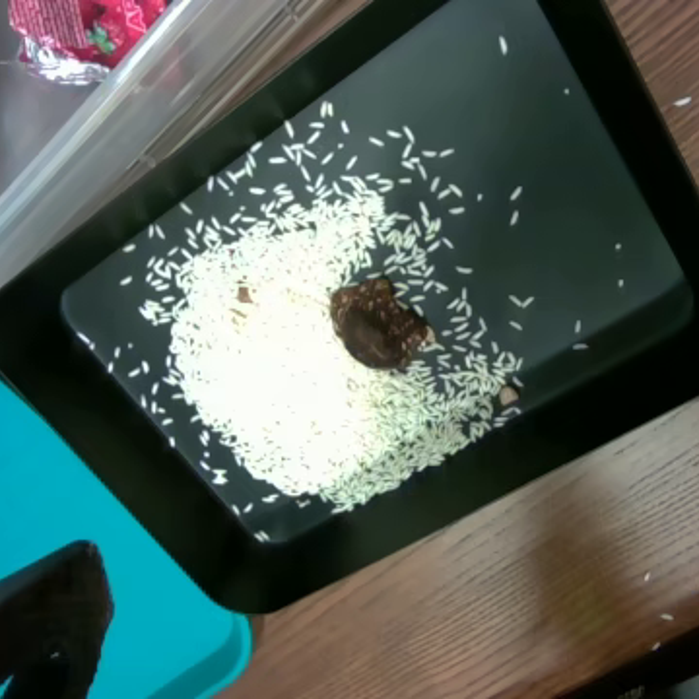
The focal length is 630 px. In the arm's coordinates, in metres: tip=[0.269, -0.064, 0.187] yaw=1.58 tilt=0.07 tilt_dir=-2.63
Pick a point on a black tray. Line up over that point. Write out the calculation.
Black tray: at (482, 99)
Where the gripper would land: (424, 269)
Gap right in the picture: about 0.023 m
Gap up in the picture: about 0.069 m
Picture right, in the arm's axes = (cos(yaw), sin(yaw)) = (cos(1.58), sin(1.58)) = (-0.009, 1.000)
Picture up, in the arm's axes = (-sin(yaw), cos(yaw)) = (-1.000, -0.009)
Move = gap right * picture right + gap up * picture up = 0.023 * (-0.009, 1.000) + 0.069 * (-1.000, -0.009) = (-0.069, 0.022) m
New position = tip + move = (0.269, -0.064) + (-0.069, 0.022) = (0.200, -0.042) m
Length of the move = sqrt((-0.069)^2 + 0.022^2) = 0.072 m
Lined up before the move (within 0.02 m)? 0.072 >= 0.02, so no
